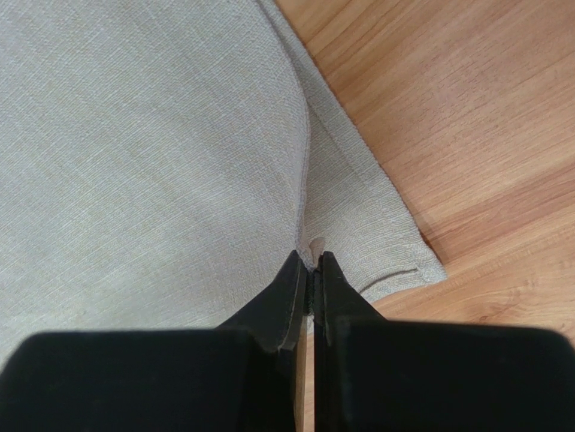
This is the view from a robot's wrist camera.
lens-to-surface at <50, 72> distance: 16.7 centimetres
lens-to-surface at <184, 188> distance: 18.1 centimetres
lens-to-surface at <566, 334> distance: 18.2 centimetres
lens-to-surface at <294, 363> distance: 6.6 centimetres
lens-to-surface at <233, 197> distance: 17.8 centimetres
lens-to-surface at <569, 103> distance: 13.2 centimetres
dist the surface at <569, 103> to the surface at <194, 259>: 17.6 centimetres
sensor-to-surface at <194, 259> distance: 20.2 centimetres
